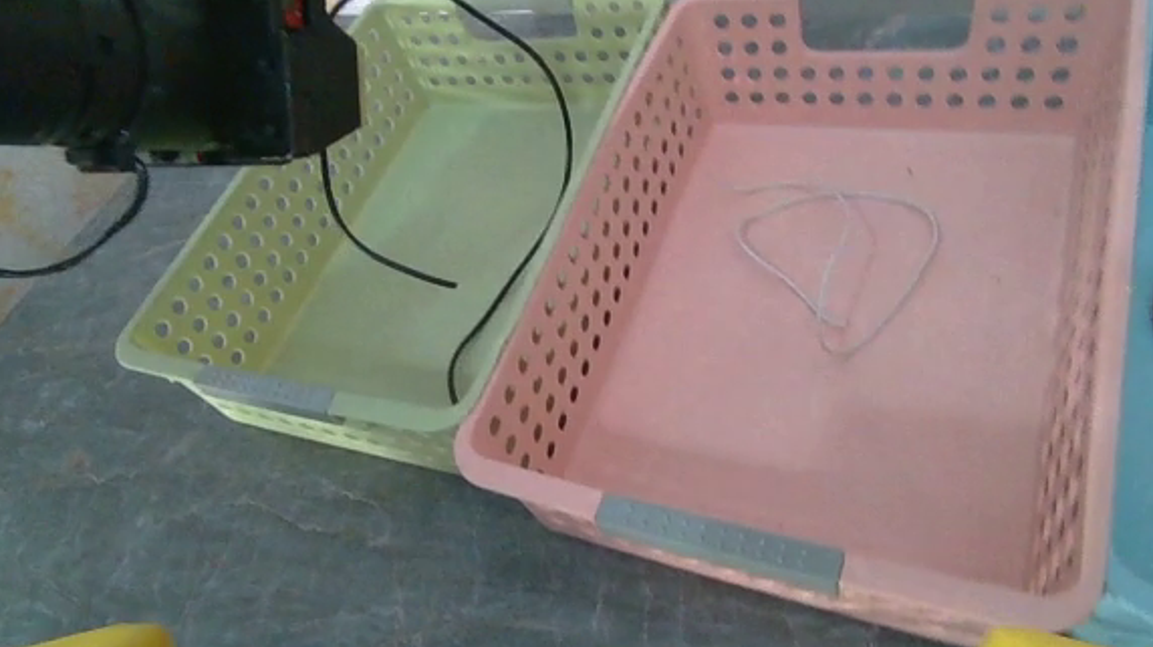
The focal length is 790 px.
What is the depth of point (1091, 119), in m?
0.362
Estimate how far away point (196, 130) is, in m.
0.276
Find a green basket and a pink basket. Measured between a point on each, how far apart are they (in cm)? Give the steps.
Green basket: at (311, 343), depth ≈ 46.4 cm
Pink basket: at (912, 484), depth ≈ 31.9 cm
Difference in the image plane ≈ 29.8 cm
Depth difference = 46.4 - 31.9 = 14.5 cm
Straight-line distance = √(difference in the image plane² + depth difference²) = √(29.8² + 14.5²) = 33.1 cm
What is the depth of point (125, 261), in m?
0.570
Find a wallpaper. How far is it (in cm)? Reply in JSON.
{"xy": [11, 204], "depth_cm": 63.7}
